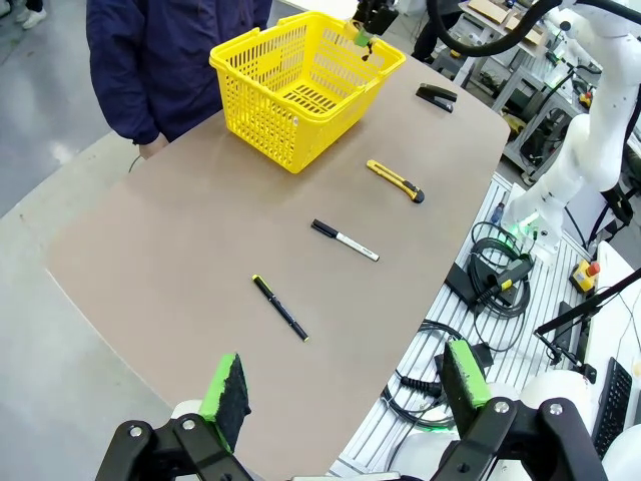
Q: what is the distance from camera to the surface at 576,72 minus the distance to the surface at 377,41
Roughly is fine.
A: 124 cm.
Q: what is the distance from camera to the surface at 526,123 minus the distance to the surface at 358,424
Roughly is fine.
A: 180 cm.
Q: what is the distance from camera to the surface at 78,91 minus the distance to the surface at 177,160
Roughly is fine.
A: 121 cm.
